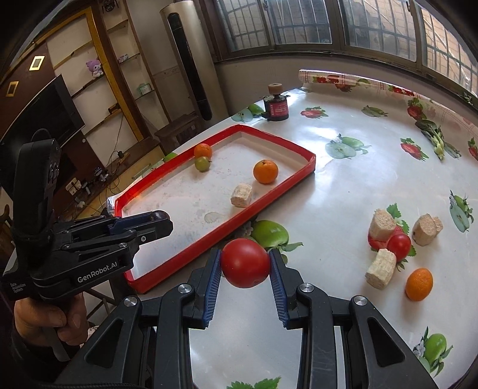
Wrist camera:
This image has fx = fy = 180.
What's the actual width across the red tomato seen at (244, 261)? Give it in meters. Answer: Around 0.029 m.
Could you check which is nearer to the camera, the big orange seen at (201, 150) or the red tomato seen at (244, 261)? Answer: The red tomato.
